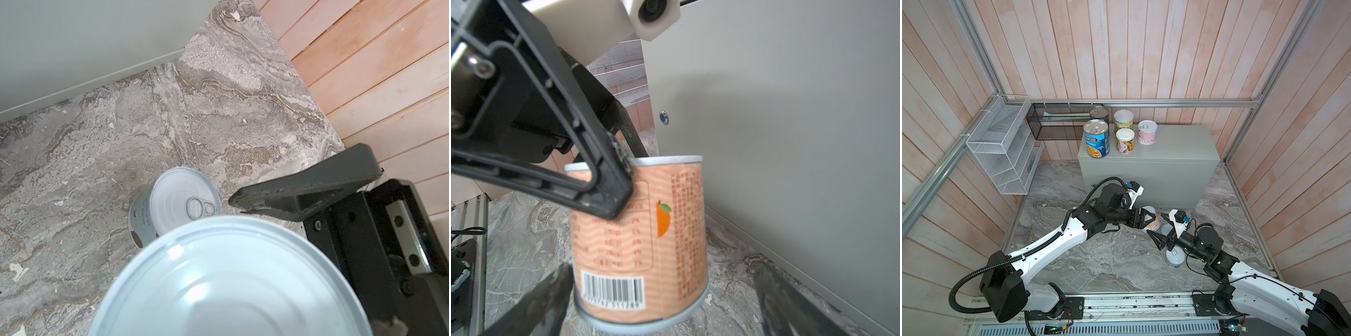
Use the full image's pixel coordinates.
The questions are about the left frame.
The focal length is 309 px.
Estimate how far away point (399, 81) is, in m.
0.58
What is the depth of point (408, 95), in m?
0.58
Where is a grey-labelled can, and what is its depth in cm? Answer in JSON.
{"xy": [185, 200], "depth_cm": 29.2}
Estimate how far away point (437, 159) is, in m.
0.60
